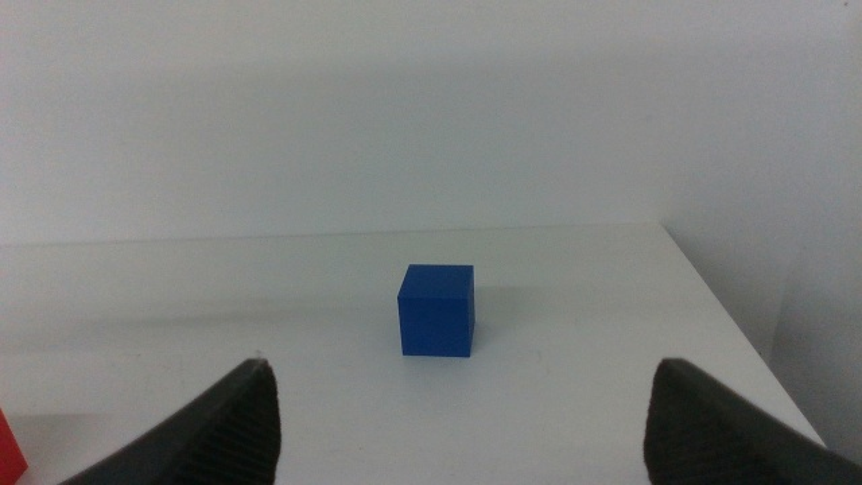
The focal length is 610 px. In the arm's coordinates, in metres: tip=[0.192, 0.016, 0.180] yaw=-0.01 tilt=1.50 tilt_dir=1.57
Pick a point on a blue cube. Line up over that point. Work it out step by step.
Blue cube: pixel (437, 309)
Spot straight below the gripper: below the picture
Gap right in the picture ≈ -0.008 m
Gap up in the picture ≈ 0.272 m
Picture right, in the arm's axes = (cos(yaw), sin(yaw)) = (cos(-0.01), sin(-0.01)) = (1.000, -0.010)
Picture up, in the arm's axes = (-sin(yaw), cos(yaw)) = (0.010, 1.000)
Move = gap right × picture right + gap up × picture up = -0.008 × (1.000, -0.010) + 0.272 × (0.010, 1.000) = (-0.005, 0.272) m
Goal = tip + move = (0.192, 0.016) + (-0.005, 0.272) = (0.187, 0.288) m
Distance to move = √((-0.005)² + 0.272²) = 0.272 m
Lined up before moving (within 0.02 m)? 0.272 ≥ 0.02, so no
